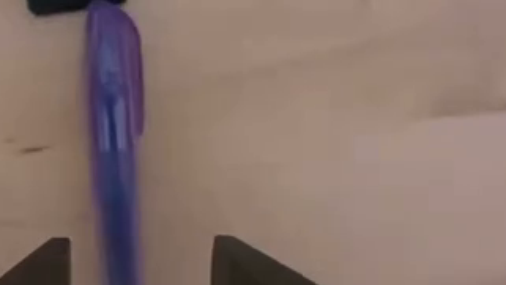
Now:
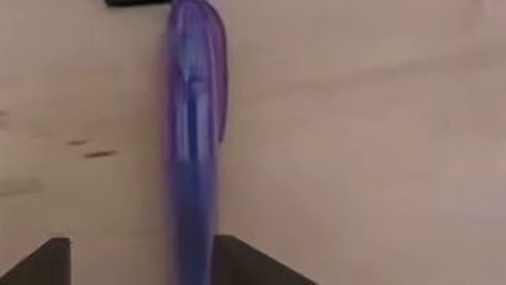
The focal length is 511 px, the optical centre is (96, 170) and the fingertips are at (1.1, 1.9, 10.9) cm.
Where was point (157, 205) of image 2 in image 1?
[88, 194]
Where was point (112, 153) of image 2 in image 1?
[45, 148]
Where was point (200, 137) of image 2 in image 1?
[119, 136]
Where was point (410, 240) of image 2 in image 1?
[324, 213]
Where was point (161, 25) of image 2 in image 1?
[81, 31]
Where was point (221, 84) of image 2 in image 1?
[136, 85]
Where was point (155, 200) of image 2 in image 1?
[86, 190]
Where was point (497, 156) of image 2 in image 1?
[395, 136]
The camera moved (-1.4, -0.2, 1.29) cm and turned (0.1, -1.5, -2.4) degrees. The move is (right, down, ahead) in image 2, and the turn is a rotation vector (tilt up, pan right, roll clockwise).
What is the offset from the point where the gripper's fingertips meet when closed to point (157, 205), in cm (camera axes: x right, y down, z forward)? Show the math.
Match in image 1: (88, 194)
Lens distortion: small
Without the rotation = (88, 194) rotated by (-0.1, 1.5, 2.4) degrees = (100, 195)
Disparity in x = 100 - 157 = -57 px
Pixels from centre = 100 - 96 = 4 px
Depth = (focal length * move right - pixels from centre * move ahead) / disparity = (511 * (-1.4) - 4 * 1.29) / (-57) = (-715.4 - 5.16) / (-57) = -720.56 / (-57) = 12.6 cm
Right of the camera = (x - centre x) * depth / focal length = (157 - 96) * 12.6 / 511 = 1.5 cm
Down from the camera = (y - centre y) * depth / focal length = (205 - 170) * 12.6 / 511 = 0.9 cm
Offset = (right, down, depth) - fingertips = (1.5, 0.9, 12.6) - (1.1, 1.9, 10.9) = (0.4, -1.0, 1.7) cm
Between the fingers? no
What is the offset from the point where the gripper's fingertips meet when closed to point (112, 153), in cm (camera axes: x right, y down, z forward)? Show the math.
Match in image 1: (45, 148)
Lens distortion: small
Without the rotation = (45, 148) rotated by (-0.1, 1.5, 2.4) degrees = (59, 147)
Disparity in x = 59 - 112 = -53 px
Pixels from centre = 59 - 96 = -37 px
Depth = (focal length * move right - pixels from centre * move ahead) / disparity = (511 * (-1.4) - (-37) * 1.29) / (-53) = (-715.4 - (-47.73)) / (-53) = -667.67 / (-53) = 12.6 cm
Right of the camera = (x - centre x) * depth / focal length = (112 - 96) * 12.6 / 511 = 0.4 cm
Down from the camera = (y - centre y) * depth / focal length = (153 - 170) * 12.6 / 511 = -0.4 cm
Offset = (right, down, depth) - fingertips = (0.4, -0.4, 12.6) - (1.1, 1.9, 10.9) = (-0.7, -2.3, 1.7) cm
Between the fingers? no
